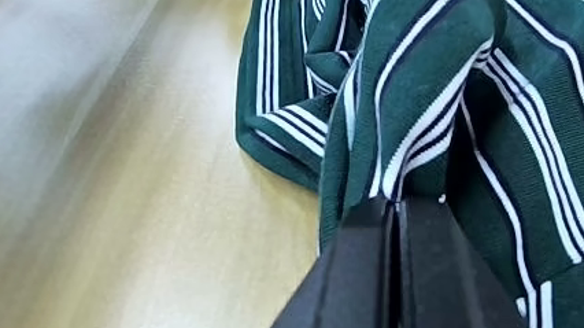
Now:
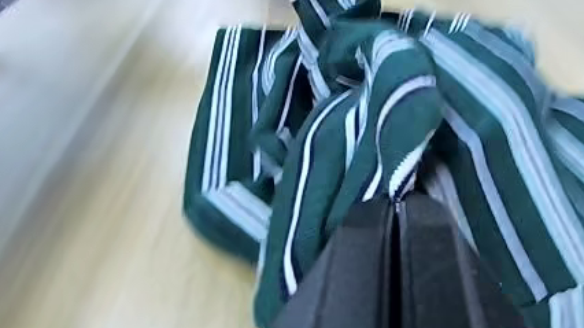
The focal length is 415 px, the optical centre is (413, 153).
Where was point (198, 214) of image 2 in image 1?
[252, 141]
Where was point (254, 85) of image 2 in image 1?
[302, 12]
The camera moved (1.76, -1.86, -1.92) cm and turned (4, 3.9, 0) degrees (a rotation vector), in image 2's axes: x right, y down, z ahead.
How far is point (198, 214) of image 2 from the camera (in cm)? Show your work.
Same point in image 1: (252, 141)
Lens distortion: small
Corrected for the turn = (252, 141) rotated by (-4, -3.9, 0) degrees = (218, 170)
Shift in y = 170 - 214 = -44 px
Pixels from centre = 170 - 153 = 17 px
Depth = (focal length * move down - pixels from centre * move ahead) / shift = (415 * (-1.86) - 17 * (-1.92)) / (-44) = (-771.9 - (-32.64)) / (-44) = -739.26 / (-44) = 16.8 cm
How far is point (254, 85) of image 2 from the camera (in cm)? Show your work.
Same point in image 1: (302, 12)
Lens distortion: small
Corrected for the turn = (302, 12) rotated by (-4, -3.9, 0) degrees = (274, 41)
Shift in y = 41 - 85 = -44 px
Pixels from centre = 41 - 153 = -112 px
Depth = (focal length * move down - pixels from centre * move ahead) / shift = (415 * (-1.86) - (-112) * (-1.92)) / (-44) = (-771.9 - 215.04) / (-44) = -986.94 / (-44) = 22.4 cm
